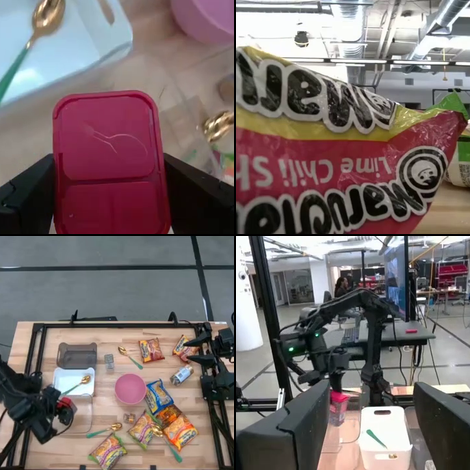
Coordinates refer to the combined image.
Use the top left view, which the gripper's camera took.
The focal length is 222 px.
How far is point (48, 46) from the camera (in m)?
0.275
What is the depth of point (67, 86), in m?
0.278
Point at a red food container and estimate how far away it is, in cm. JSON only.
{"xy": [107, 164], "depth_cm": 8.8}
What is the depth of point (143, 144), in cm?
9.0
